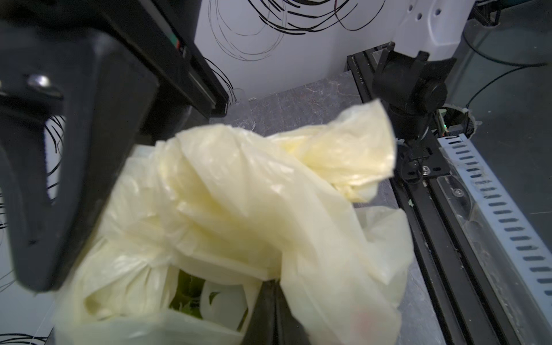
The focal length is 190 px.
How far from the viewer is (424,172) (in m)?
0.310

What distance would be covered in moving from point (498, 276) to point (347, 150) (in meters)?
0.318

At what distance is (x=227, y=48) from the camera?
55.8cm

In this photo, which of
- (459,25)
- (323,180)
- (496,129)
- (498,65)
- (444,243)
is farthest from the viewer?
(498,65)

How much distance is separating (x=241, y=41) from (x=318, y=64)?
232mm

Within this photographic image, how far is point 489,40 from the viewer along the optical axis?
418mm

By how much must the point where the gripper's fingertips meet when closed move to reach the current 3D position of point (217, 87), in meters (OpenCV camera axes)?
(-0.033, -0.097, 0.015)

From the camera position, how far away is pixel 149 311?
0.244 ft

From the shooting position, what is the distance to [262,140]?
0.066 meters

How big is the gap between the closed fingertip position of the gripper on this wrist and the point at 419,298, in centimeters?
25.5

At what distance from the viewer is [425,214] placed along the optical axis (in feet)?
0.950

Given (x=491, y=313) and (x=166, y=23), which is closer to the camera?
(x=166, y=23)

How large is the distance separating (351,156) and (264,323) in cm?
5.9

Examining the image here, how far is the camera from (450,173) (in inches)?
12.02

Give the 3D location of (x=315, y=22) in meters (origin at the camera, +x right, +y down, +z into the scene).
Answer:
(0.108, -0.369, 0.497)

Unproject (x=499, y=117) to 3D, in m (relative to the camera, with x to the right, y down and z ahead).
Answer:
(0.383, -0.091, 0.326)

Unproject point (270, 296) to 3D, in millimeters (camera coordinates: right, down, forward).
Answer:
(-2, 45, 75)

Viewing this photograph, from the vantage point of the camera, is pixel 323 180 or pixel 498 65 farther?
pixel 498 65

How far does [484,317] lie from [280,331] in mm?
303

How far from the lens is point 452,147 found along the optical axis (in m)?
0.326

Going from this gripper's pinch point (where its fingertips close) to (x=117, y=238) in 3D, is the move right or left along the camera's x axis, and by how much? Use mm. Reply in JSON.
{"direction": "left", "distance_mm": 57}

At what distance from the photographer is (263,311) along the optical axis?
6.8 cm

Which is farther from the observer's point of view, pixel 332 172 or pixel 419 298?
pixel 419 298

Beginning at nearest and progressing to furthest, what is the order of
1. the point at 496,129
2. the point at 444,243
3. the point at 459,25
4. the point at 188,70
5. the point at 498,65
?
the point at 188,70 < the point at 459,25 < the point at 444,243 < the point at 496,129 < the point at 498,65

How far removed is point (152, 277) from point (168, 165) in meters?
0.043

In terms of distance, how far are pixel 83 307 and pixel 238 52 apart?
0.625 metres

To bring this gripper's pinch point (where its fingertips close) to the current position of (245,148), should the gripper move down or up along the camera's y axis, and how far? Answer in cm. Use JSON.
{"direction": "up", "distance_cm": 5.8}
